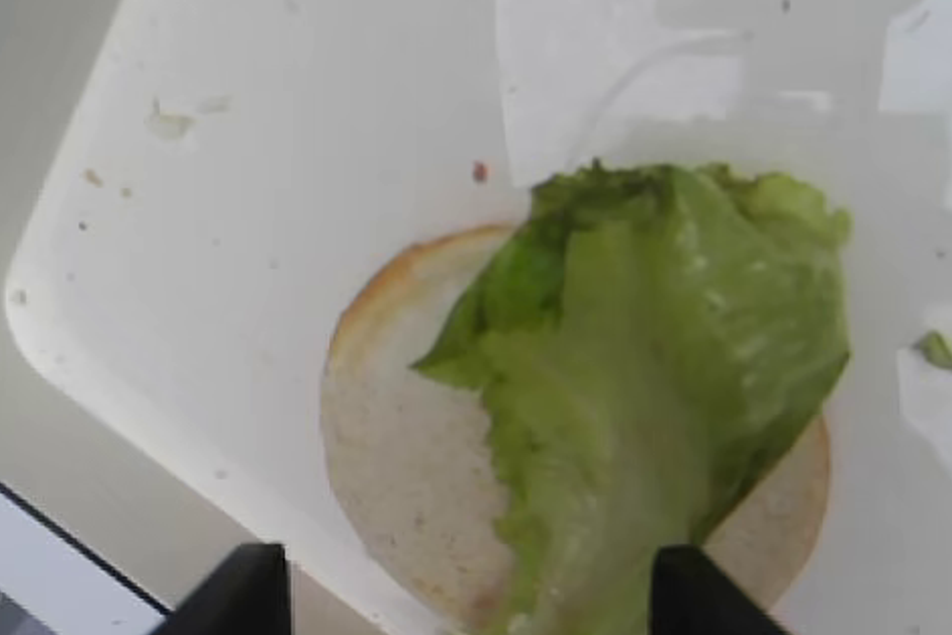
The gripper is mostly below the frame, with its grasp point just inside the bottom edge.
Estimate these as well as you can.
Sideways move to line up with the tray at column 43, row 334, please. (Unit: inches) 3.8 in left.
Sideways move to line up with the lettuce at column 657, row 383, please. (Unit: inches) 1.1 in right.
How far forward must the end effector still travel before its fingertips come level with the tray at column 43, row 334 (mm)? ~111 mm.
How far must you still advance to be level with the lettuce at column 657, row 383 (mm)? ~39 mm.
